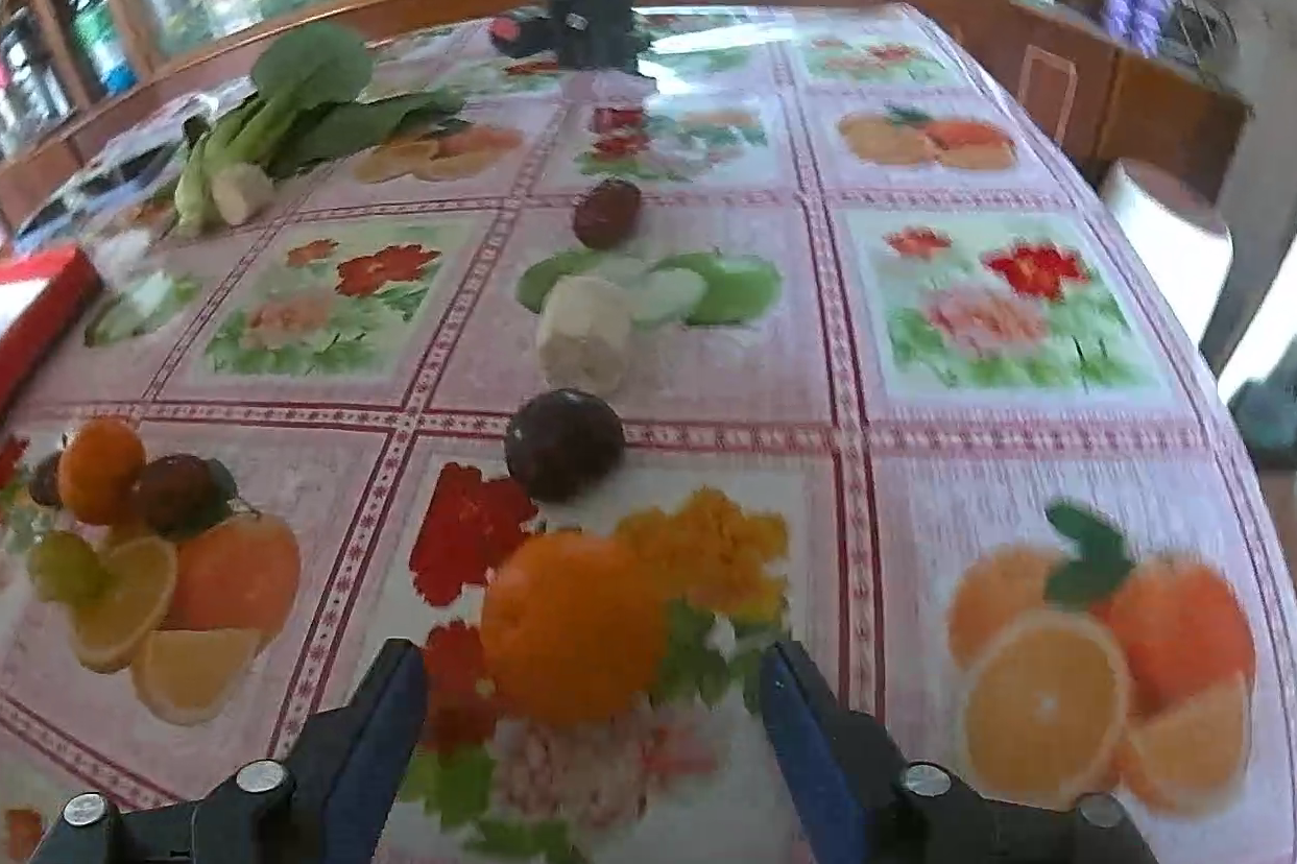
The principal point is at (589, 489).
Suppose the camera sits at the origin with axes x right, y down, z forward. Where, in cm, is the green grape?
[-15.8, 2.7, 14.7]
